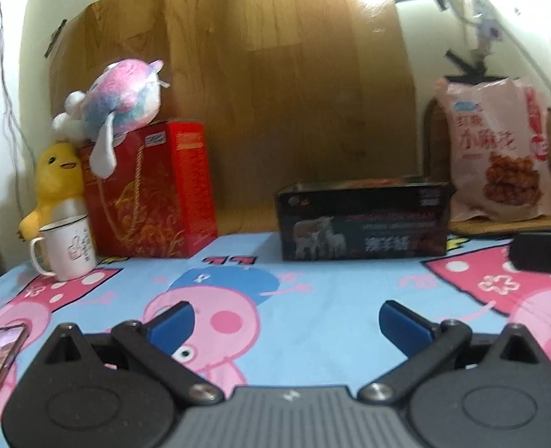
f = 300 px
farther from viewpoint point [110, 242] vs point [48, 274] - Point [110, 242]
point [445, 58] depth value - 41 cm
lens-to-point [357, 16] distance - 40 cm
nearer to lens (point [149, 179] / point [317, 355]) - Point [317, 355]
